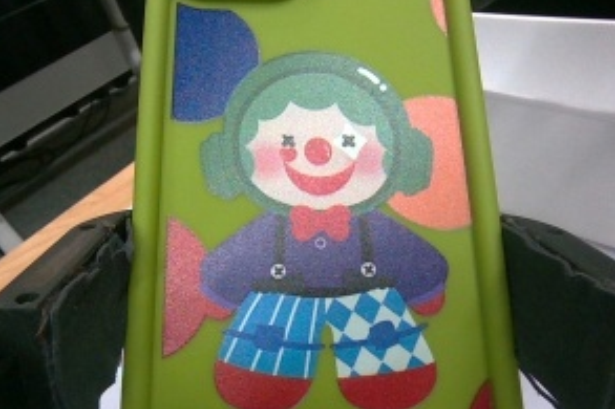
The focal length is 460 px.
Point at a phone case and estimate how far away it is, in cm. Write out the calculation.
Location: (322, 357)
Edge pixels: (135, 224), (498, 224)
Size in pixels = 498 - 135 = 363 px
Actual size ~ 6.9 cm
Depth = focal length * actual size / size in pixels = 460 * 6.9 / 363 = 8.7 cm
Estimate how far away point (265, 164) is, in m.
0.09
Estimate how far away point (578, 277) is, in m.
0.07
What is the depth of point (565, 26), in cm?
28.9
